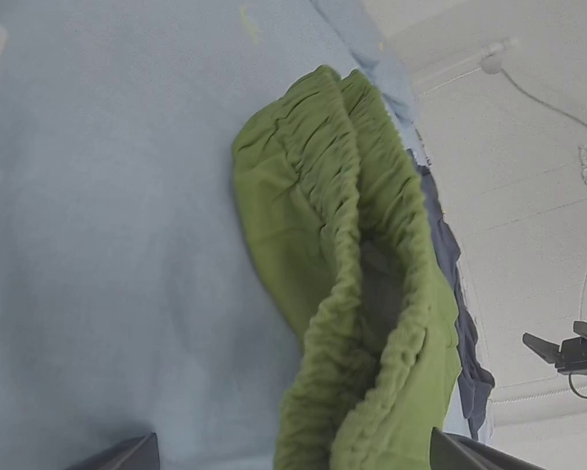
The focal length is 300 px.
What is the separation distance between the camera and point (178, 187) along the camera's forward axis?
11.6cm

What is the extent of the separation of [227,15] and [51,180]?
0.20 metres

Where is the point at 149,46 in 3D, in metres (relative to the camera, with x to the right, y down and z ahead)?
(-0.068, -0.093, 0.128)

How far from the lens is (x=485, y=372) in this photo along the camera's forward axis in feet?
1.83

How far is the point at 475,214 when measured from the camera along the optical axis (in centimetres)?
93.1

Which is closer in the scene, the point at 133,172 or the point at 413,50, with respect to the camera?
the point at 133,172

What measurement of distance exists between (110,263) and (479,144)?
3.987 feet

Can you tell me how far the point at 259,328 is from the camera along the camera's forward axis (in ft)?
0.41

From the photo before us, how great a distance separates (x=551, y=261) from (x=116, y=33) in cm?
106.1

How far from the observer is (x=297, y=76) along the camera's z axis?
27.7 cm

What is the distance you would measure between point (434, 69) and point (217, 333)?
4.948 feet

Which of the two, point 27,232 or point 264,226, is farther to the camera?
point 264,226

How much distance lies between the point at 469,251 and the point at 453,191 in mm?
231

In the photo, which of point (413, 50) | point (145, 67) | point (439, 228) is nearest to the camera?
point (145, 67)

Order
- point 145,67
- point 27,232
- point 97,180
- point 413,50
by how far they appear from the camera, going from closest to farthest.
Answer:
point 27,232 < point 97,180 < point 145,67 < point 413,50

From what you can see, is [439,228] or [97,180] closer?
[97,180]

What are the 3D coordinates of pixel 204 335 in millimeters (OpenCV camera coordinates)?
(-33, 35, 101)

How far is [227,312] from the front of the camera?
0.11 m

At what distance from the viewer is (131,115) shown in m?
0.11

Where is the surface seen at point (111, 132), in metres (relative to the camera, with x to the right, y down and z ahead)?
(-0.065, -0.039, 0.098)

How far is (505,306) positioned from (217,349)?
97.0 centimetres

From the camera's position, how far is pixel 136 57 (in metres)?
0.12

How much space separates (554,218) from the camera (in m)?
0.76
